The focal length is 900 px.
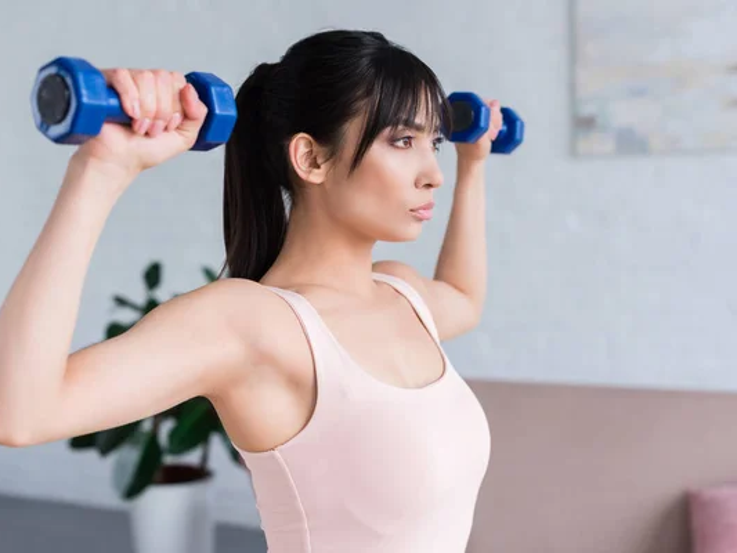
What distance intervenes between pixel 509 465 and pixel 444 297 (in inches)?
28.7

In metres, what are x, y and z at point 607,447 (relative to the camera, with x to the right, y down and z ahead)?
(0.52, 0.37, 1.96)

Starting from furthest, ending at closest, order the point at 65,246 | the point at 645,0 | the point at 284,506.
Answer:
the point at 645,0
the point at 284,506
the point at 65,246

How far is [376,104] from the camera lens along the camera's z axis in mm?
1048

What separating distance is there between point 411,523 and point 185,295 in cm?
37

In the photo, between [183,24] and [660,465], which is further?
[183,24]

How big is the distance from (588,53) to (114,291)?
6.23ft

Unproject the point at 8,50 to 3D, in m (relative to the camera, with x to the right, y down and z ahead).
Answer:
(-1.36, -0.85, 3.42)

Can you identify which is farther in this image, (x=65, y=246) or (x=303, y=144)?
(x=303, y=144)

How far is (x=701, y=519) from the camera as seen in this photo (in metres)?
1.81

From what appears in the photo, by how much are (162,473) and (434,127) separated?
1.88m

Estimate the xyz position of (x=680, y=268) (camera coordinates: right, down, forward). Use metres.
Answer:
(0.84, -0.02, 2.43)

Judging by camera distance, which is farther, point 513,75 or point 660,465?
point 513,75

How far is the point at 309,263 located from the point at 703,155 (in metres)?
1.59

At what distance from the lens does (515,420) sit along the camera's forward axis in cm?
206

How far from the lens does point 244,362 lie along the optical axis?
0.93 metres

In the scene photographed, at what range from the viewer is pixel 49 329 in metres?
0.70

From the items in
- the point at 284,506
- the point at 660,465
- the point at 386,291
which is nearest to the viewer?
the point at 284,506

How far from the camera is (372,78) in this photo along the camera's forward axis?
1.05 metres

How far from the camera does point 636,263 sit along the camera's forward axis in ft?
8.11

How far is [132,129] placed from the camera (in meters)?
0.74

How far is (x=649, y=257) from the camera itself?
2.46m

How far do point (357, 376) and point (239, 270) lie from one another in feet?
0.93
